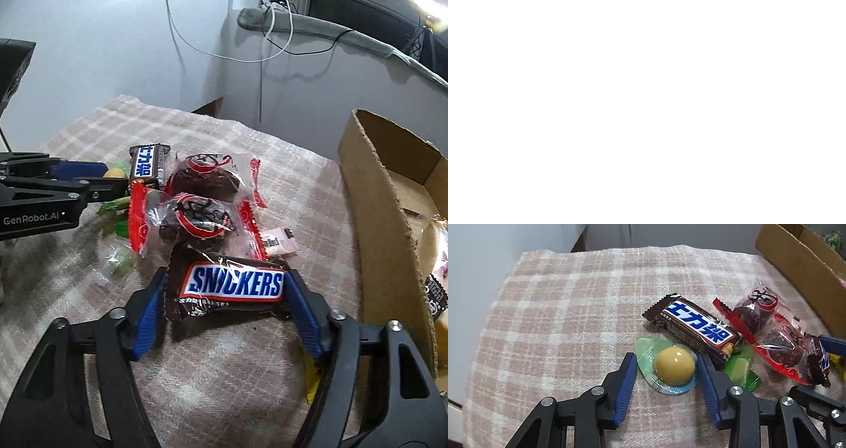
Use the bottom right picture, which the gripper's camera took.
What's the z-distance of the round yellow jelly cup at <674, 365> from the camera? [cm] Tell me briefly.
The round yellow jelly cup at <674, 365> appears at a camera distance of 10.5 cm.
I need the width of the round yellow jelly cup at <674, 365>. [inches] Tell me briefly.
The real-world width of the round yellow jelly cup at <674, 365> is close to 1.1 in.
